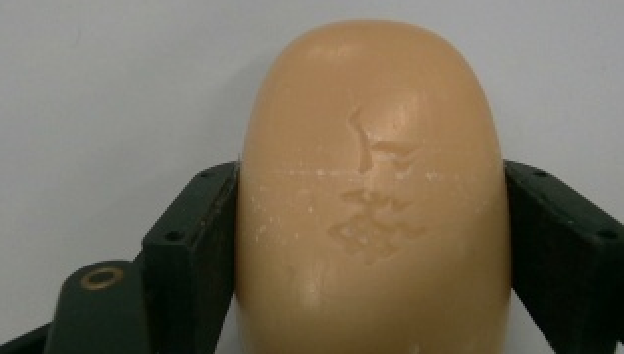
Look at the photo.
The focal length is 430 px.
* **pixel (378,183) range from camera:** 7.8 centimetres
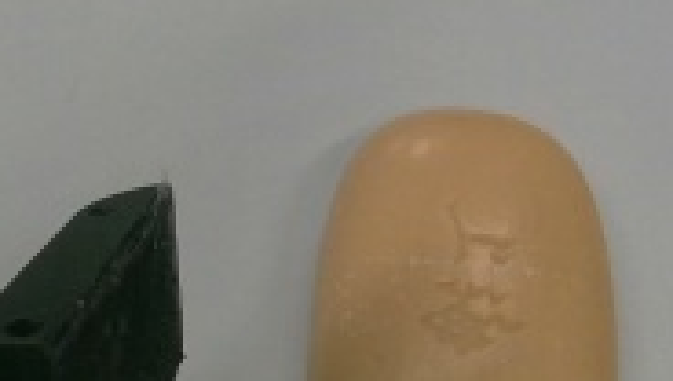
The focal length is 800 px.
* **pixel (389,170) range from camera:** 16.1 centimetres
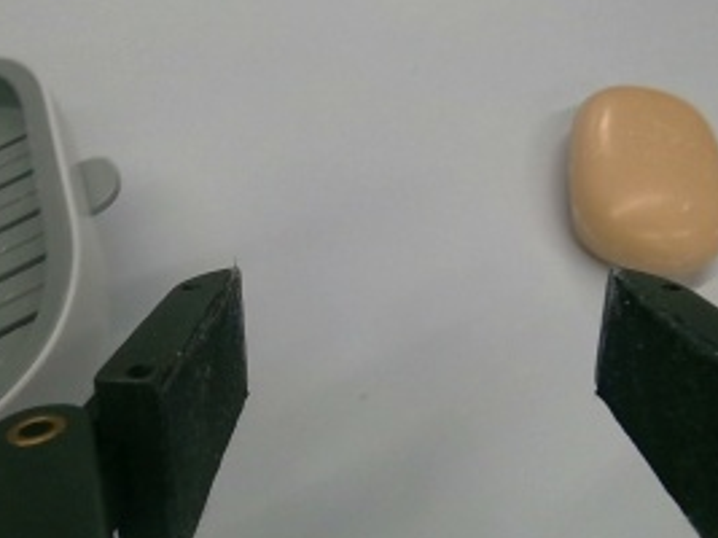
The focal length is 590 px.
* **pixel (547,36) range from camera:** 29.9 centimetres
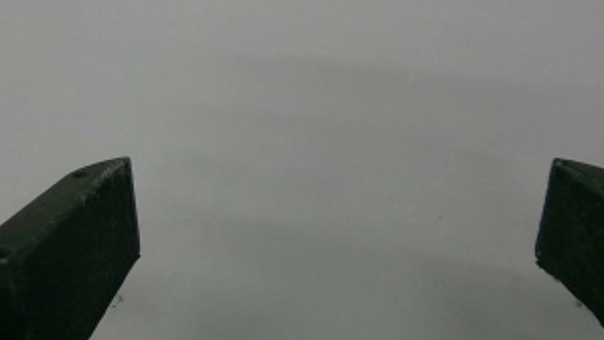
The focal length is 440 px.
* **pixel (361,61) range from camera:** 16.1 centimetres
